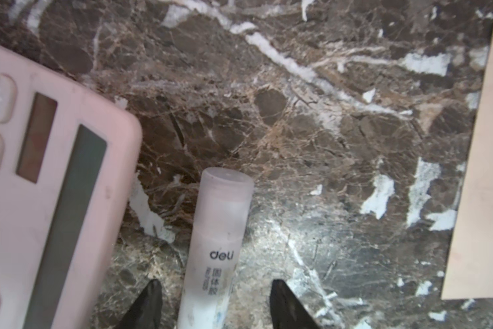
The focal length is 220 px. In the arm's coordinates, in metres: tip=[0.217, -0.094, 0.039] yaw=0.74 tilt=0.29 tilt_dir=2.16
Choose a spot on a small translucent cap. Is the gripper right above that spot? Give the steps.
Small translucent cap: pixel (227, 183)
Spot straight below the gripper: (212, 279)
Error right in the picture: about 0.007 m
Error up in the picture: about 0.043 m
Picture right, in the arm's axes = (cos(yaw), sin(yaw)) = (cos(0.74), sin(0.74)) = (0.738, 0.674)
Picture up, in the arm's axes = (-sin(yaw), cos(yaw)) = (-0.674, 0.738)
Move = error right * picture right + error up * picture up = 0.007 * (0.738, 0.674) + 0.043 * (-0.674, 0.738) = (-0.024, 0.036) m
New position = tip + move = (0.217, -0.094) + (-0.024, 0.036) = (0.193, -0.058) m
Distance to move = sqrt((-0.024)^2 + 0.036^2) = 0.043 m
Lined up (within 0.02 m)? 0.043 >= 0.02, so no
